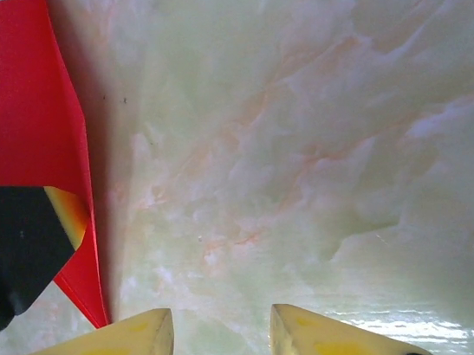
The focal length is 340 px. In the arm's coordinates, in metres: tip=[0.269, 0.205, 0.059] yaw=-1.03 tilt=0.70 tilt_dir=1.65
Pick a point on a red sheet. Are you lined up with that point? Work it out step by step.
Red sheet: pixel (5, 94)
Going straight down, the gripper lands at: (294, 268)
Error right in the picture ~ -0.155 m
Error up in the picture ~ 0.079 m
Picture right, in the arm's axes = (cos(yaw), sin(yaw)) = (cos(-1.03), sin(-1.03)) = (0.515, -0.857)
Picture up, in the arm's axes = (-sin(yaw), cos(yaw)) = (0.857, 0.515)
Move = error right * picture right + error up * picture up = -0.155 * (0.515, -0.857) + 0.079 * (0.857, 0.515) = (-0.012, 0.174) m
Goal = tip + move = (0.269, 0.205) + (-0.012, 0.174) = (0.257, 0.379) m
Length of the move = sqrt((-0.012)**2 + 0.174**2) = 0.174 m
Lined up (within 0.02 m)? 0.174 >= 0.02, so no
